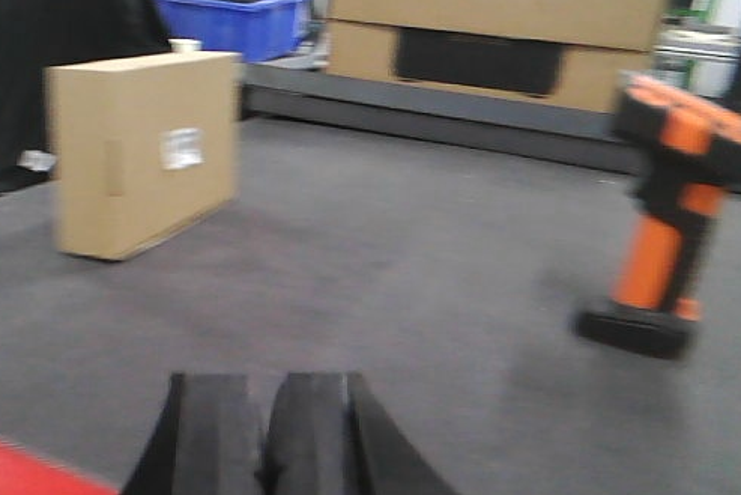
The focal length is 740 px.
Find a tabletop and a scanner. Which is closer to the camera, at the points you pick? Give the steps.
Tabletop: at (387, 265), depth ≈ 63.6 cm
Scanner: at (668, 227), depth ≈ 50.0 cm
Comparison: 50.0 < 63.6
Closer: scanner
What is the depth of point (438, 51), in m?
1.223
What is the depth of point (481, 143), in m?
1.067
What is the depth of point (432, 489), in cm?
8.8
